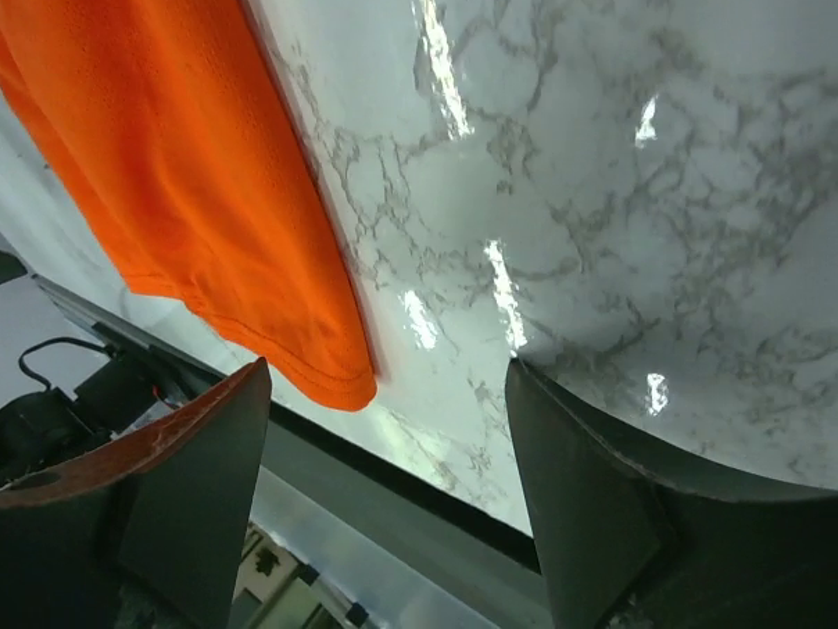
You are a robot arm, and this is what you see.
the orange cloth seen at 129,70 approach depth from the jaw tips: 7 centimeters.
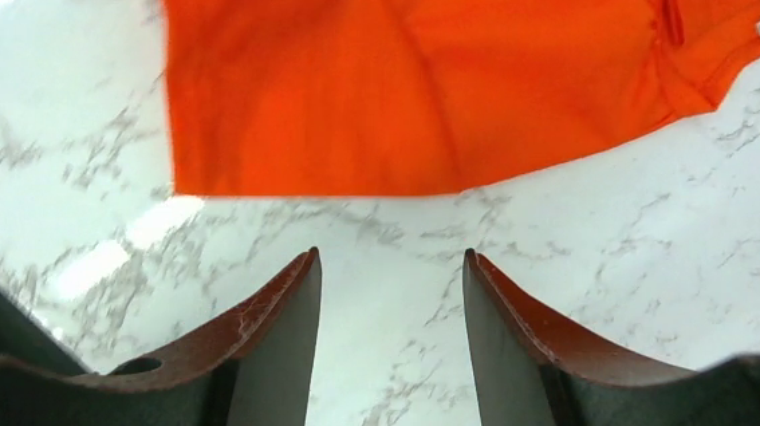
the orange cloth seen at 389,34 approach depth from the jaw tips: 14 centimeters.
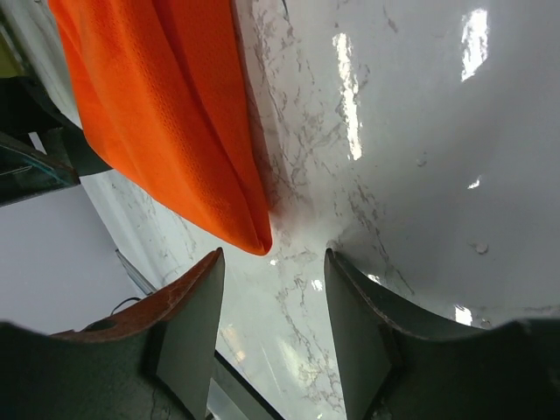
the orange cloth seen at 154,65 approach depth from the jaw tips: 3 centimeters.
